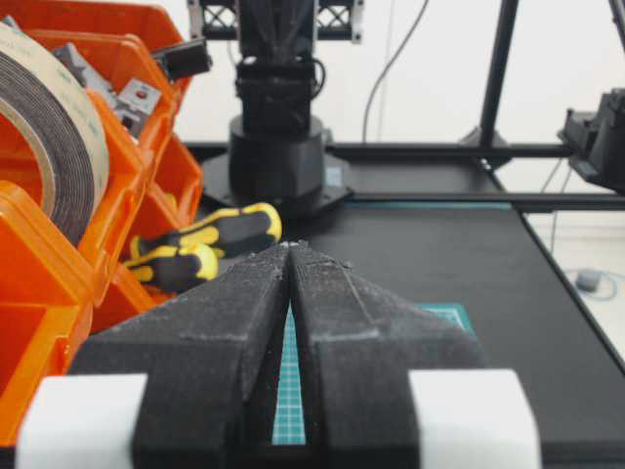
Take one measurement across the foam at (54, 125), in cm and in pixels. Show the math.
Physical size ~ 3.3 cm
Edges: (24, 139), (94, 108)
Size in pixels = sqrt((94 - 24)**2 + (139 - 108)**2) = 77 px
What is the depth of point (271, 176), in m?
0.787
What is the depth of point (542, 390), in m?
0.092
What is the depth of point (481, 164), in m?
0.957
